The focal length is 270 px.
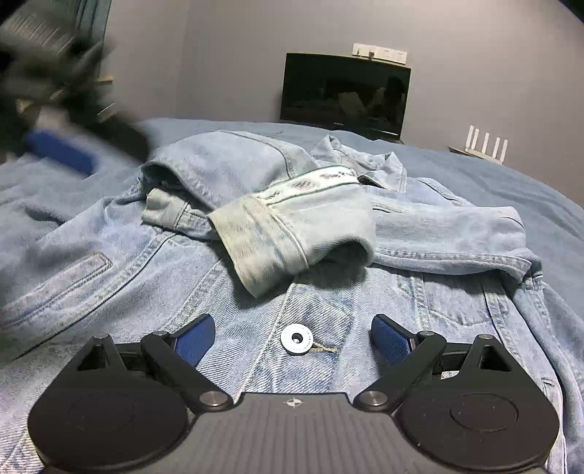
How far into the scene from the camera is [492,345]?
73 mm

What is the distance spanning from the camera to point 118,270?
173 millimetres

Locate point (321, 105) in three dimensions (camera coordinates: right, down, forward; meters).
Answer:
(0.183, -0.927, 1.502)

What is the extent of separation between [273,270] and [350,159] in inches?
14.50

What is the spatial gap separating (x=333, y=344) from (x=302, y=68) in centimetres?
176.3

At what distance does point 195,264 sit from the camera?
195 millimetres

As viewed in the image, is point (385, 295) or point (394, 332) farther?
point (385, 295)

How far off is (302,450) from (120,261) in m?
0.197

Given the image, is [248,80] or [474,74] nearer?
[474,74]

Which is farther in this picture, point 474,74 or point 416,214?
point 474,74

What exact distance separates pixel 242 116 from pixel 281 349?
1.974 m

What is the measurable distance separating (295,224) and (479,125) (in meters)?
1.816

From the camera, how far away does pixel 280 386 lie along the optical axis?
0.389ft

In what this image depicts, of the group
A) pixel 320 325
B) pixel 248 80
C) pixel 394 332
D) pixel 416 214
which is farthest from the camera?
pixel 248 80

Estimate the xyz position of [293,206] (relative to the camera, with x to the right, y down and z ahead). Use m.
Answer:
(0.001, -0.036, 0.211)

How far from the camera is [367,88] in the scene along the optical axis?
1.365 meters

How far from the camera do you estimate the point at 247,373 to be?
12.4 cm

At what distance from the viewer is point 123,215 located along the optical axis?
23.6 cm

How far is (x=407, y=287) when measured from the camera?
0.196 metres

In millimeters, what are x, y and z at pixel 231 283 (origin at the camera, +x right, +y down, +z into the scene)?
(-41, 21, 183)

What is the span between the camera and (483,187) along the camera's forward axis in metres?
0.500

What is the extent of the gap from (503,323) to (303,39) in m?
1.935

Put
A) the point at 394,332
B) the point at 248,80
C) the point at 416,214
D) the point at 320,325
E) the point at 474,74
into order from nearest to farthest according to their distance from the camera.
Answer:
the point at 394,332 → the point at 320,325 → the point at 416,214 → the point at 474,74 → the point at 248,80
